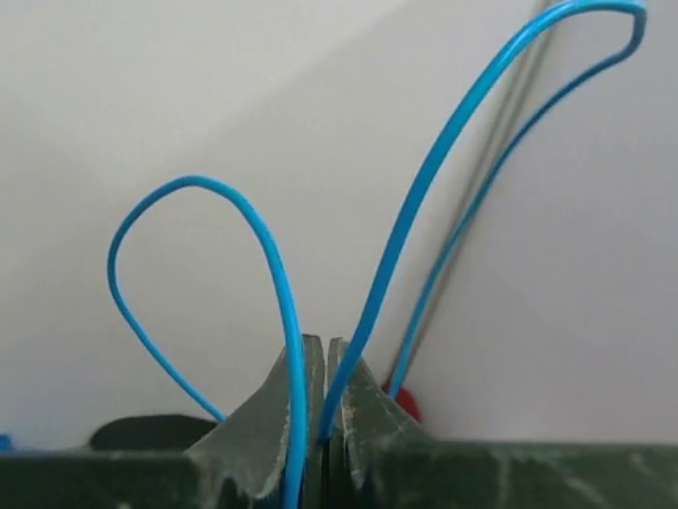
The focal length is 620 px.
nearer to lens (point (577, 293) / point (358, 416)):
point (358, 416)
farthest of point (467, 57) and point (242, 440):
point (467, 57)
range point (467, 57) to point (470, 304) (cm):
39.5
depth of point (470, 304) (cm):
103.6
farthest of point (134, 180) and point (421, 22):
point (421, 22)
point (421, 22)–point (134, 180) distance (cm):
42.4
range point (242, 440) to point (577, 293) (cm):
87.2
